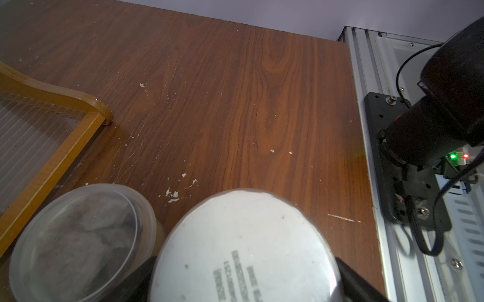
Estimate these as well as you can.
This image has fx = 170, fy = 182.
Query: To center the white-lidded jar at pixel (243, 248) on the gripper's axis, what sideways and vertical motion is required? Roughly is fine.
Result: 0 cm right, 2 cm up.
